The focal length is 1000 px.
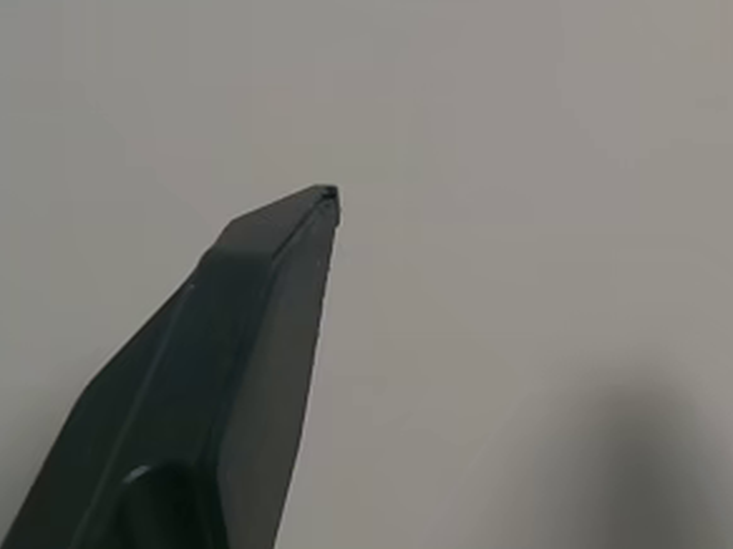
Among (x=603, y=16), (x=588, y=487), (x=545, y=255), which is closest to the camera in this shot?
(x=588, y=487)

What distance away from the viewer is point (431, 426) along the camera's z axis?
0.569 feet

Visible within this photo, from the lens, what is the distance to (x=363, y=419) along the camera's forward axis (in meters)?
0.178

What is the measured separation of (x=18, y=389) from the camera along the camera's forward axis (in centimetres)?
19.6

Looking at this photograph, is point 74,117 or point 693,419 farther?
point 74,117

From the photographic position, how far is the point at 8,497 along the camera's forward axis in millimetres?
182

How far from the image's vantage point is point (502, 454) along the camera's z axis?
16.7 cm

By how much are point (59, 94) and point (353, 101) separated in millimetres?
72

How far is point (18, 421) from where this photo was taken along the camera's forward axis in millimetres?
191

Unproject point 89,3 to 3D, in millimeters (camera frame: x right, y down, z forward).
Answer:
(-72, -72, 270)

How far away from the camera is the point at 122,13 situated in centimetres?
26.5

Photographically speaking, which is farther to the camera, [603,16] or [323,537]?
[603,16]

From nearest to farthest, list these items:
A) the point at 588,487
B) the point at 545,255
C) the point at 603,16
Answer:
the point at 588,487
the point at 545,255
the point at 603,16

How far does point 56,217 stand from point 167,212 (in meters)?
0.024

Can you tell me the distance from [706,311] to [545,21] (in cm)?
9.1

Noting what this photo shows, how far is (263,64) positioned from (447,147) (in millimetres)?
56

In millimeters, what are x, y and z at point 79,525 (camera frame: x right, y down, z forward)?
(-20, 18, 78)

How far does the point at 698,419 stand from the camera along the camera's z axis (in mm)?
163

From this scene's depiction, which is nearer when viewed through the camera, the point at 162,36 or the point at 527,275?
the point at 527,275

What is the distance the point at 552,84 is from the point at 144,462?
6.27 inches

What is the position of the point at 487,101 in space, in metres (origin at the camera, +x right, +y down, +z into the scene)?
(0.027, -0.039, 0.220)

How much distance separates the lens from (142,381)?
91 millimetres

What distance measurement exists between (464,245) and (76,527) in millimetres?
127
